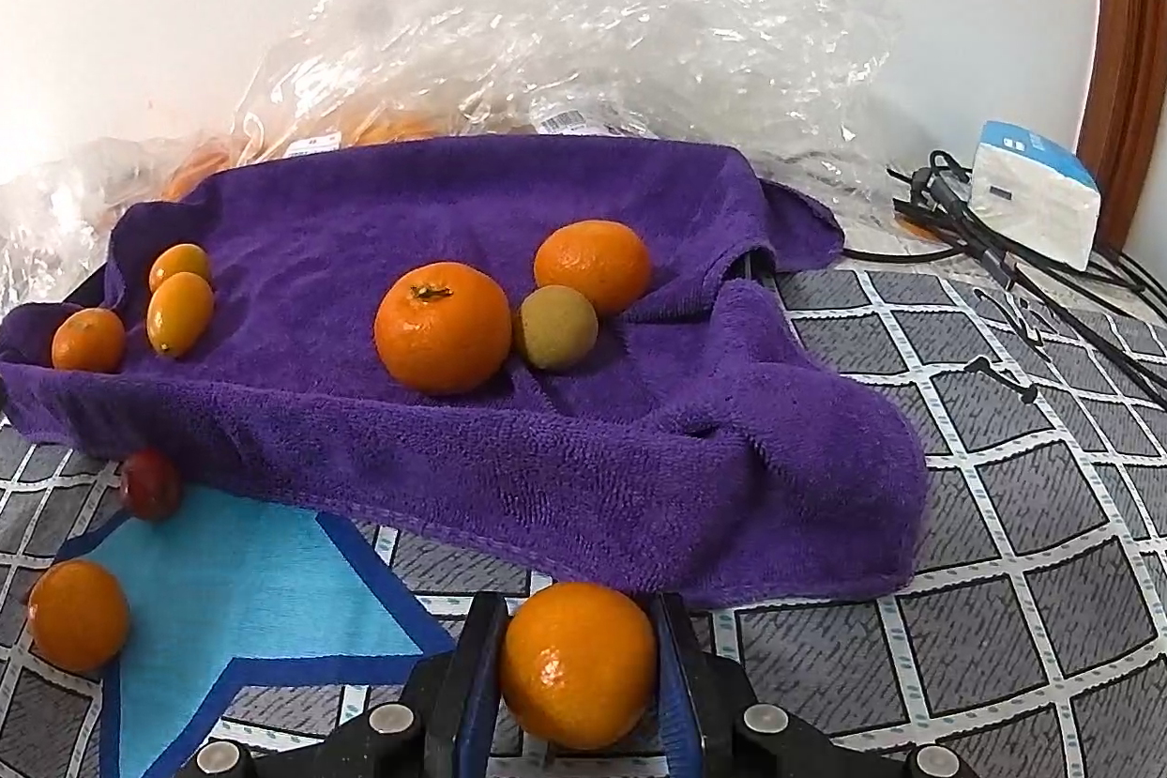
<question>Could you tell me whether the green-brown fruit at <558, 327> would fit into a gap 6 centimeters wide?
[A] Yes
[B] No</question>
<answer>[A]</answer>
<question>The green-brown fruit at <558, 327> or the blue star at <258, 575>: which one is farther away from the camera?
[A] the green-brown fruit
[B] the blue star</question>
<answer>[A]</answer>
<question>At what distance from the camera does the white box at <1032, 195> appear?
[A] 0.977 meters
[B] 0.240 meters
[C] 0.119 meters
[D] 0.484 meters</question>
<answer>[B]</answer>
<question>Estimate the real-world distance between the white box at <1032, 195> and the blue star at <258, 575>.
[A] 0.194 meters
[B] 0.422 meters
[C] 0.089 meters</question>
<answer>[B]</answer>
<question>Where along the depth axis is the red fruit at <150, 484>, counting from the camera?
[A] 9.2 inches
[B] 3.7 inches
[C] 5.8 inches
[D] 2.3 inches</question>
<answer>[C]</answer>
